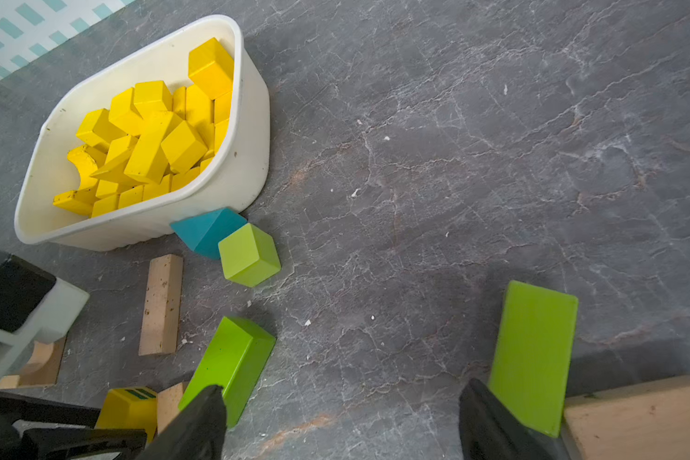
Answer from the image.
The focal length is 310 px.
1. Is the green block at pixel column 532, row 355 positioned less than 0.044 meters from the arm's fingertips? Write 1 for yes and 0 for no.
0
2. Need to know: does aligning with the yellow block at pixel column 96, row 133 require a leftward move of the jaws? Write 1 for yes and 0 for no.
1
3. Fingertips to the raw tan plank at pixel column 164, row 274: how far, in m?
roughly 0.225 meters
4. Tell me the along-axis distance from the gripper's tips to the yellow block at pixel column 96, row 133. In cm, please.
roughly 27.2 centimeters
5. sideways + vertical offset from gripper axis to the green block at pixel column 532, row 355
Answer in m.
right 0.089 meters / down 0.024 meters
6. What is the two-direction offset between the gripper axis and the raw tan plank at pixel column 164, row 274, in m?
left 0.149 meters / down 0.061 meters
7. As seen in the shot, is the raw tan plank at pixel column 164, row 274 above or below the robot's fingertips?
above
